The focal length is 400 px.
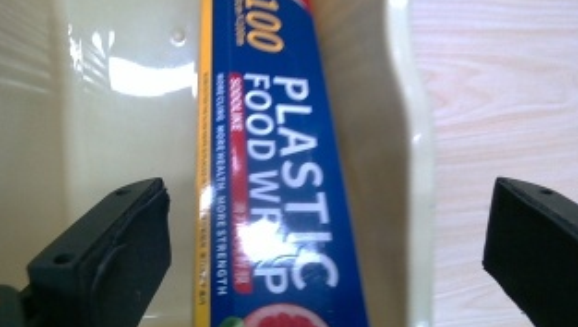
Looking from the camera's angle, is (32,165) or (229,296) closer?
(229,296)

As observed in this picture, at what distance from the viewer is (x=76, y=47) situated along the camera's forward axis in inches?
9.33

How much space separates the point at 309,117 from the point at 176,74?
129mm

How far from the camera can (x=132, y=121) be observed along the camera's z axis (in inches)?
9.75

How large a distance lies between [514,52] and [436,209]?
0.140 metres

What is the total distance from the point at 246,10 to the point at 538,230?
15.1cm

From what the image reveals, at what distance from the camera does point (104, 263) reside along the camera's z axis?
69 millimetres

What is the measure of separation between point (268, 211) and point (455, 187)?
225 mm

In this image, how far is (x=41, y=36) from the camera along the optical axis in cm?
21.4

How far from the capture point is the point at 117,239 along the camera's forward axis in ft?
0.242

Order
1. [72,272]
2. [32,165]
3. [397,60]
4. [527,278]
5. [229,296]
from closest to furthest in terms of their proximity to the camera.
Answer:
[72,272]
[527,278]
[229,296]
[397,60]
[32,165]

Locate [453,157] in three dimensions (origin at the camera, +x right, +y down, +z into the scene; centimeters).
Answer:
(12.7, -0.4, 31.0)

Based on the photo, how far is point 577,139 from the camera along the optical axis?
33.9 cm

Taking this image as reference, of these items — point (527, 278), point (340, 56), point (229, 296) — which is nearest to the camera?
point (527, 278)

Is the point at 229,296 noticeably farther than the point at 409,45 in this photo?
No

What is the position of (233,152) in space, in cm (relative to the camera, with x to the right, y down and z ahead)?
(-2.0, -0.4, 14.2)

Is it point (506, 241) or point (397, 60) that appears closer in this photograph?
point (506, 241)

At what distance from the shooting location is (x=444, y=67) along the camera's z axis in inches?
11.94

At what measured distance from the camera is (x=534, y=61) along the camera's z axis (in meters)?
0.324

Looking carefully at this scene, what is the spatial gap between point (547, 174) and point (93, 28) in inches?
14.11

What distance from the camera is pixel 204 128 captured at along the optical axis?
148mm

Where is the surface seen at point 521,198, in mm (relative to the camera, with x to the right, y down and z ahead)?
(51, 8, 87)

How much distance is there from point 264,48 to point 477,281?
266 millimetres
